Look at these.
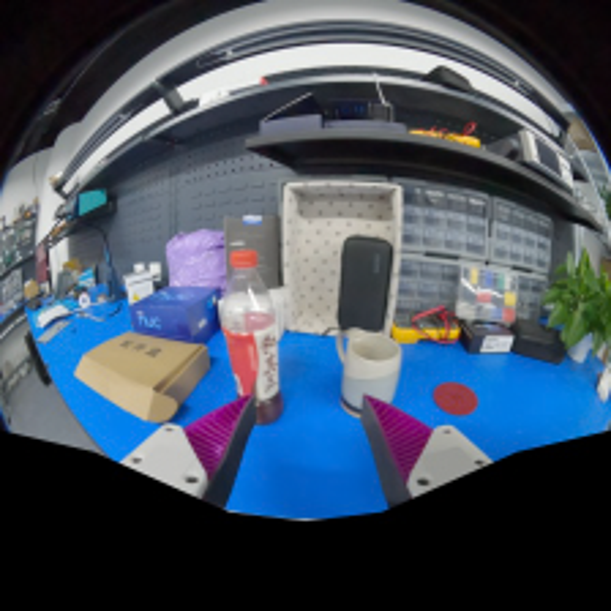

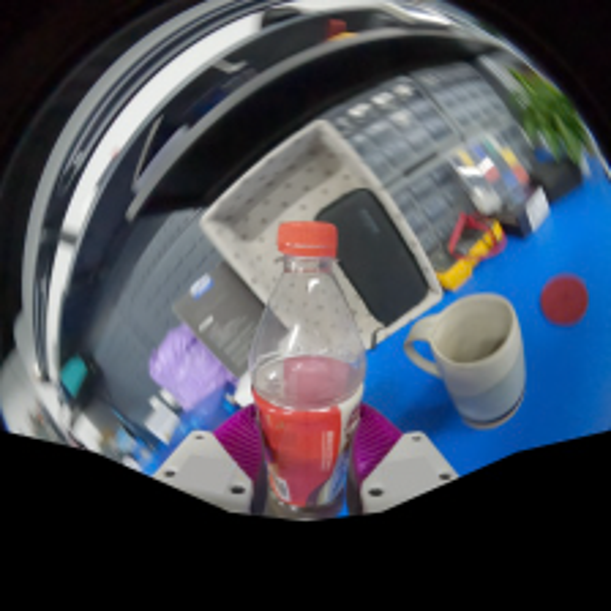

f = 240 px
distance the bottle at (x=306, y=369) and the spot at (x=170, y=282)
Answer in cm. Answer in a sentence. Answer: The bottle at (x=306, y=369) and the spot at (x=170, y=282) sit about 70.4cm from each other.
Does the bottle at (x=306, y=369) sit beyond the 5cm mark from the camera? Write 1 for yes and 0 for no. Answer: 1
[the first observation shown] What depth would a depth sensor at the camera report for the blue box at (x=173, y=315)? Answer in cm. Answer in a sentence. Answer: From where the picture was taken, the blue box at (x=173, y=315) is about 44.2cm away.
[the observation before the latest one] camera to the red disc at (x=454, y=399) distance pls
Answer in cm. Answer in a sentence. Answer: The distance between the lens and the red disc at (x=454, y=399) is 31.6cm.
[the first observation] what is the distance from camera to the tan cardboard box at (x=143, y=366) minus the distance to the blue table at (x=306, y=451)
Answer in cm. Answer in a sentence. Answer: Behind the blue table at (x=306, y=451), at a greater camera distance, sits the tan cardboard box at (x=143, y=366), by 4.8cm.
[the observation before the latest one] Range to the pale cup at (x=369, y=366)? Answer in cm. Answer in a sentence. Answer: In camera coordinates, the pale cup at (x=369, y=366) has a depth of 27.7cm.
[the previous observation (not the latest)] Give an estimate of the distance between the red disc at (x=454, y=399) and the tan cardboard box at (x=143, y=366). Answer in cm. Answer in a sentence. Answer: The estimated distance from the tan cardboard box at (x=143, y=366) to the red disc at (x=454, y=399) is 50.9cm.
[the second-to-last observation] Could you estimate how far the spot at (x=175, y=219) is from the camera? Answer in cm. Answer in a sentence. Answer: The estimated depth of the spot at (x=175, y=219) from the camera is 85.2cm.
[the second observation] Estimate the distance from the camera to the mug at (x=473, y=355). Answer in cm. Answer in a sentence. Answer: The distance between the lens and the mug at (x=473, y=355) is 18.1cm.
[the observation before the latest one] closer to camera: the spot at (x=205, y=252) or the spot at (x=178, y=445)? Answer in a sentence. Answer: Between the spot at (x=205, y=252) and the spot at (x=178, y=445), the one that comes first in depth is the spot at (x=178, y=445).
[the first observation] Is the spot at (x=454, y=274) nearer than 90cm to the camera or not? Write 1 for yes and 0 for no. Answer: 1
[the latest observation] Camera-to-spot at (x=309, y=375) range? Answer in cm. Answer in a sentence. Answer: Relative to the camera, the spot at (x=309, y=375) sits at a depth of 9.1cm.
